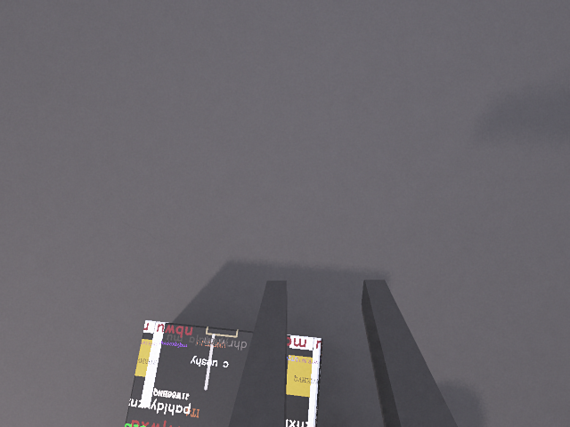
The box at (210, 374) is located 8.4 cm from the end effector's fingertips.
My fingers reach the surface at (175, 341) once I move 6.7 cm left, 5.8 cm down and 2.9 cm forward.
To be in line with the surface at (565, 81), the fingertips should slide 15.8 cm right.
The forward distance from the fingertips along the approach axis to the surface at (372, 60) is 18.1 cm.
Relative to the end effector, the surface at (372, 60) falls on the right.
